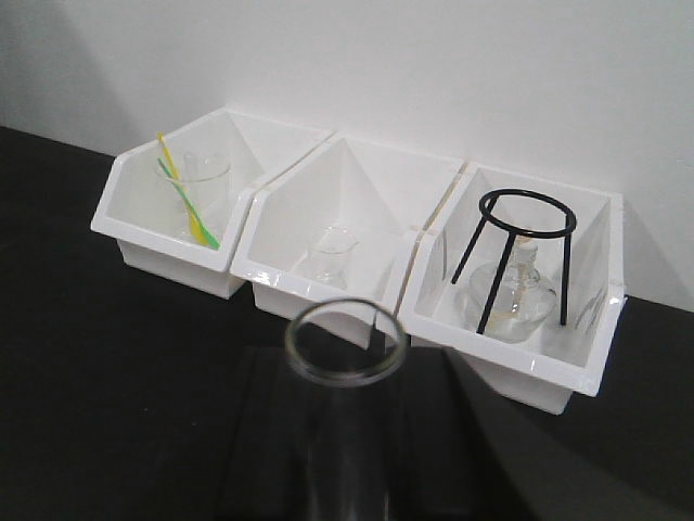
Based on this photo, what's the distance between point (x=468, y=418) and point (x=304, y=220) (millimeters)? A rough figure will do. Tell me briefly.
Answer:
Straight-line distance, point (x=468, y=418) to point (x=304, y=220): 486 millimeters.
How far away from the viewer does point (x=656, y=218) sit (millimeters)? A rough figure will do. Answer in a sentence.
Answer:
Relative to the camera, point (x=656, y=218) sits at a depth of 540 millimeters.
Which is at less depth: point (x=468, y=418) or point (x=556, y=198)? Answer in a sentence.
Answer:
From the camera's viewpoint, the closer of point (x=468, y=418) and point (x=556, y=198) is point (x=468, y=418).
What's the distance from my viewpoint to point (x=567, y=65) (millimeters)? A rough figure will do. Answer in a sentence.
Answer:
Point (x=567, y=65) is at a depth of 505 millimeters.
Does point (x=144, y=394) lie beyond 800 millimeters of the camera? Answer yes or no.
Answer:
No
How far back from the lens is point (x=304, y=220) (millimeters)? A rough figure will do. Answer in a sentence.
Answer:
From the lens, point (x=304, y=220) is about 566 millimeters away.
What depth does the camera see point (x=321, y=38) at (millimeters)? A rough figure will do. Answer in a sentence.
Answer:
The camera is separated from point (x=321, y=38) by 586 millimeters.
